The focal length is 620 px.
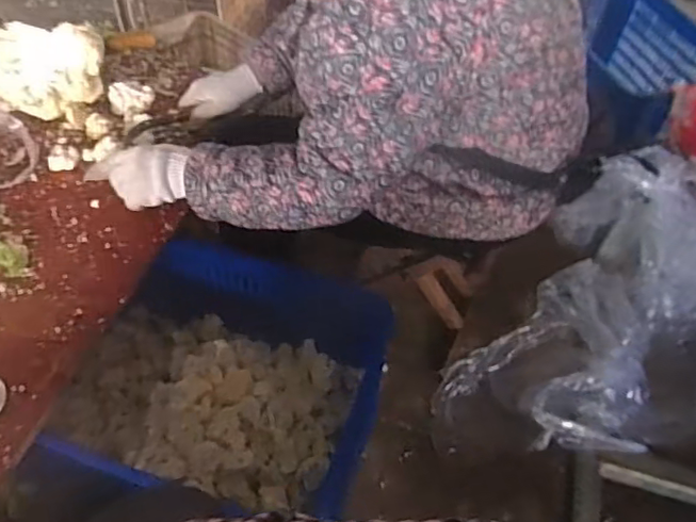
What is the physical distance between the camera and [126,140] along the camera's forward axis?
98.7 centimetres

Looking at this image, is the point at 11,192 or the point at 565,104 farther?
the point at 11,192

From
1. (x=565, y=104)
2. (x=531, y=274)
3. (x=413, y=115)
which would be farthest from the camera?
(x=531, y=274)

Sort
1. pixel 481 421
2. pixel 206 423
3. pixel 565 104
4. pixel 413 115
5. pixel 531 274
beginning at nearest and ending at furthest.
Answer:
pixel 413 115, pixel 565 104, pixel 206 423, pixel 481 421, pixel 531 274

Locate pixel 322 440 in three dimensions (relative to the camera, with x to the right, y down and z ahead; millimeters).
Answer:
(-37, 262, 900)

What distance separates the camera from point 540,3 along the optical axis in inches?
27.95

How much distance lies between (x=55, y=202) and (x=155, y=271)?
25.6 centimetres

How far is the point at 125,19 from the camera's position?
1.773 m

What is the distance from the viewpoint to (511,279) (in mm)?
1331

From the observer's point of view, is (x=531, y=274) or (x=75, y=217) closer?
(x=75, y=217)

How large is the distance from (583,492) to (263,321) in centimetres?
57.3

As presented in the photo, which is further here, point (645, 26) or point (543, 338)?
point (645, 26)

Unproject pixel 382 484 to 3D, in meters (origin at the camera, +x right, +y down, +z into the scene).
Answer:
(0.058, 0.378, 1.043)

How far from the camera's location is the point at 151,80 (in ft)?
3.702

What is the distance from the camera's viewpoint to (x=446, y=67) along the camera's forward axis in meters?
0.693

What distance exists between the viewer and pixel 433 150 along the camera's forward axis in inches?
32.36

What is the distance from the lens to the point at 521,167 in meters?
0.845

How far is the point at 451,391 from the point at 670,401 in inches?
17.18

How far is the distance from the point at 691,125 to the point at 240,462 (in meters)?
1.185

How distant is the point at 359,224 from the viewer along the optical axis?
1.080 metres

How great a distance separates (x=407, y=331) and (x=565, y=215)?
14.70 inches

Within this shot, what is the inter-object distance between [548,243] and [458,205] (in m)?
0.467

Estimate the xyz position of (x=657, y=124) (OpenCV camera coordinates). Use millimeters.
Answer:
(708, -314, 1411)
